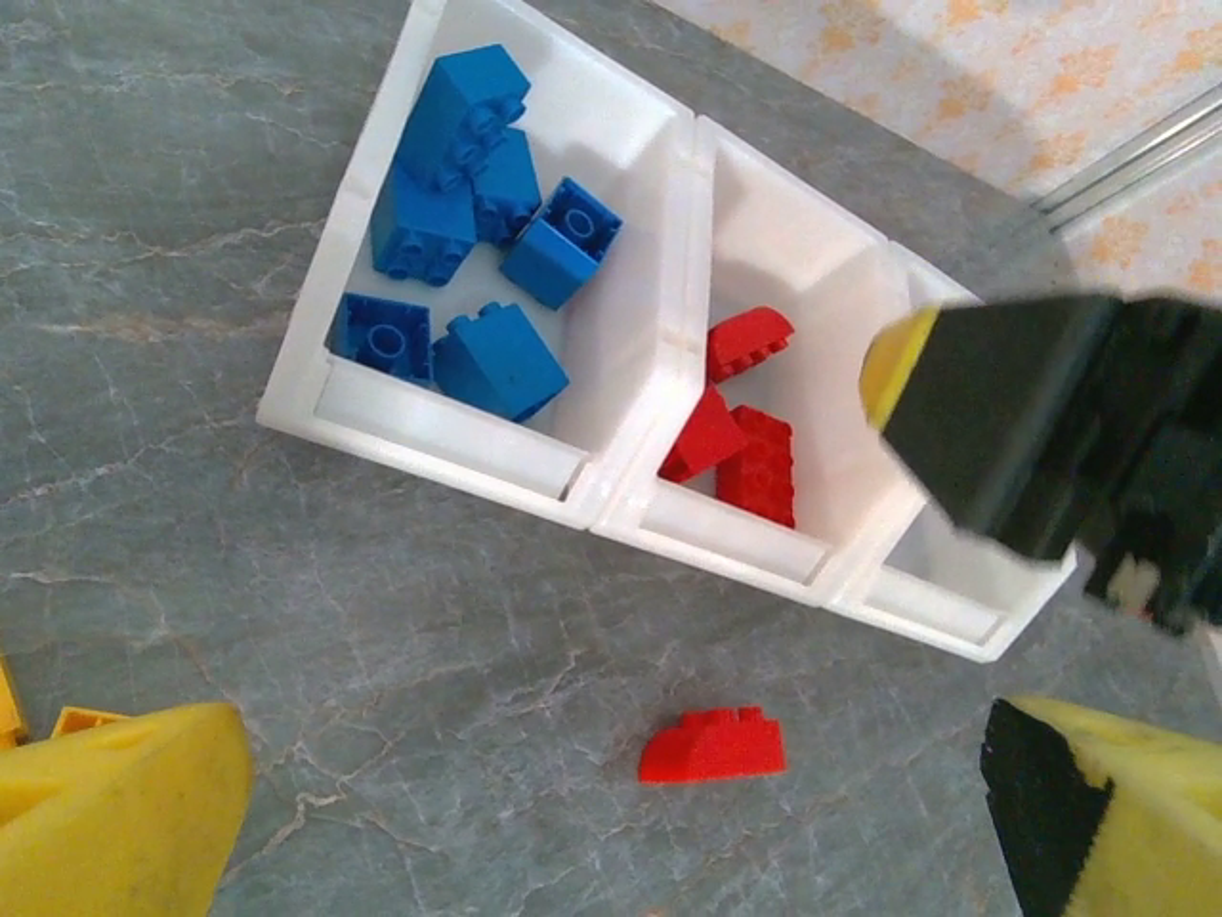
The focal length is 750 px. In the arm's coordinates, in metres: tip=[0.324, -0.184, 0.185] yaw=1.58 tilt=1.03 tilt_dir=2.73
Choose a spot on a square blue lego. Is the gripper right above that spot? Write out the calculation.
Square blue lego: pixel (493, 363)
Where the gripper would land: (293, 785)
Offset right in the image ≈ 0.038 m
Offset up in the image ≈ 0.142 m
Image right, in the arm's axes = (cos(yaw), sin(yaw)) = (cos(1.58), sin(1.58)) = (-0.009, 1.000)
Image up, in the arm's axes = (-sin(yaw), cos(yaw)) = (-1.000, -0.009)
Move = offset right × image right + offset up × image up = 0.038 × (-0.009, 1.000) + 0.142 × (-1.000, -0.009) = (-0.142, 0.037) m
Goal = tip + move = (0.324, -0.184) + (-0.142, 0.037) = (0.182, -0.147) m
Distance to move = √((-0.142)² + 0.037²) = 0.147 m
Lined up (within 0.02 m)? 0.147 ≥ 0.02, so no
